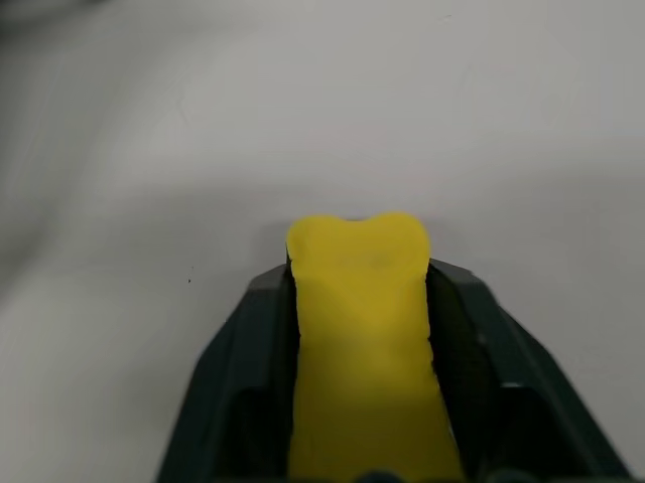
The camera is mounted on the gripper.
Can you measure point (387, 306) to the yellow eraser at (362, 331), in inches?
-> 0.3 in.
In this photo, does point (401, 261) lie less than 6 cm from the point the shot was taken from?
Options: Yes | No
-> No
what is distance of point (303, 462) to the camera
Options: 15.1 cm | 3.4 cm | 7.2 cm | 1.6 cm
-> 7.2 cm
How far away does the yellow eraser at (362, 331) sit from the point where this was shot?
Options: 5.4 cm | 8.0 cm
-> 8.0 cm
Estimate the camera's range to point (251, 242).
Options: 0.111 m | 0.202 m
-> 0.111 m
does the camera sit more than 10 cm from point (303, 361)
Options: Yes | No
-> No
